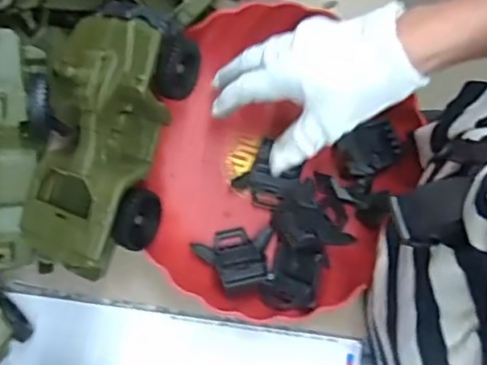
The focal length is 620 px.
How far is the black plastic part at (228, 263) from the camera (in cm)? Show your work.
Endpoints: (190, 244), (268, 244)
Actual size ≈ 6.2 cm
Size in the image = 268 - 190 = 78 px
Distance = focal length × actual size / size in the image = 620 × 6.2 / 78 = 49.3 cm
